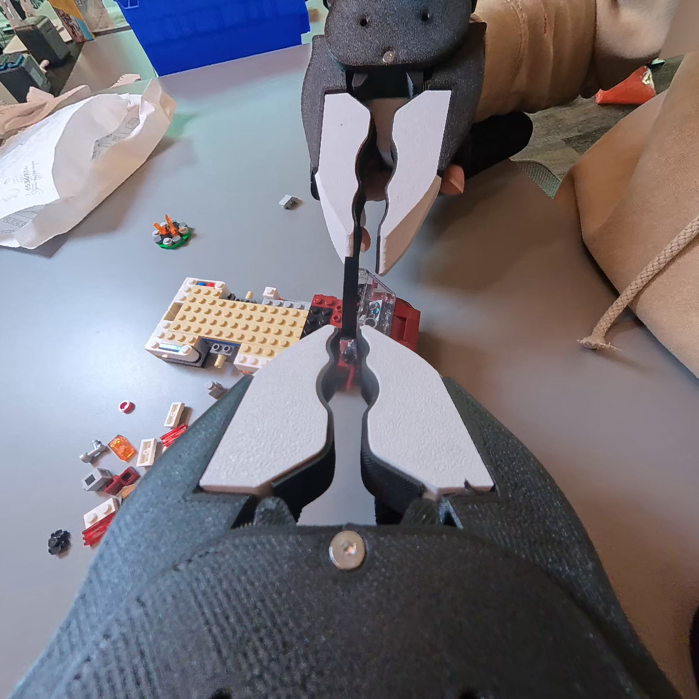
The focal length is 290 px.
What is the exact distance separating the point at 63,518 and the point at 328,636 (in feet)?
0.71

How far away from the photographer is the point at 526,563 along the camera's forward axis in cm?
5.2

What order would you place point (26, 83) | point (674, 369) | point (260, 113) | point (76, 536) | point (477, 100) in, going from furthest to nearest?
1. point (26, 83)
2. point (260, 113)
3. point (674, 369)
4. point (76, 536)
5. point (477, 100)

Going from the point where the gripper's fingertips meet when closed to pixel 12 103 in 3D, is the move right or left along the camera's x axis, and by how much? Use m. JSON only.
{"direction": "left", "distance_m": 0.590}

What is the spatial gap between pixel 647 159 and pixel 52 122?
0.54 metres

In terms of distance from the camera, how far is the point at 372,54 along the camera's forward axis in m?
0.15

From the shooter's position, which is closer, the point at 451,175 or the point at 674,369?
the point at 451,175

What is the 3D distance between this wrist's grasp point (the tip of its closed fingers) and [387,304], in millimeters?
38

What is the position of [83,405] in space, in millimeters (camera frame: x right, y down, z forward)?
(-185, 39, 204)

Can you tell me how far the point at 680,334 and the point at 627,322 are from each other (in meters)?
0.03

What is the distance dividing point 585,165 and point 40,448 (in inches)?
18.53

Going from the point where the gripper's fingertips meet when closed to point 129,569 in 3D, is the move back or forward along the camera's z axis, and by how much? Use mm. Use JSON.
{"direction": "back", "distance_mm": 94}

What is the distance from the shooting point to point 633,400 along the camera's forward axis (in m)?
0.18

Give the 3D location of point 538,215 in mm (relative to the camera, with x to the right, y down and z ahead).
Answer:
(168, -119, 260)

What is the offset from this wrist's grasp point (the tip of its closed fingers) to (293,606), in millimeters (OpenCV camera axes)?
(-8, 47, -101)

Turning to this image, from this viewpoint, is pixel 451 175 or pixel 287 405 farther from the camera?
pixel 451 175

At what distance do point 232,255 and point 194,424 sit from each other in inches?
8.79

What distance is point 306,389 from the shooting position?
0.09 metres

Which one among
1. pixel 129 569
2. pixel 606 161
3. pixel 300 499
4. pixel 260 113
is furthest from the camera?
pixel 260 113

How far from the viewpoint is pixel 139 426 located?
194 mm

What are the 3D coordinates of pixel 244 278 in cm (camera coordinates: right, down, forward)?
(-9.0, -6.1, 25.0)

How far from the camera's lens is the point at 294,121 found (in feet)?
1.21

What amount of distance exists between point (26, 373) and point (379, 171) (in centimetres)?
29.7

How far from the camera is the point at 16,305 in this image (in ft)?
0.83

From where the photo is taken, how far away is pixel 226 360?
21.3cm

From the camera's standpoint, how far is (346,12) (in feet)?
0.49

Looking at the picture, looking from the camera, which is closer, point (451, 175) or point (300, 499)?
point (300, 499)
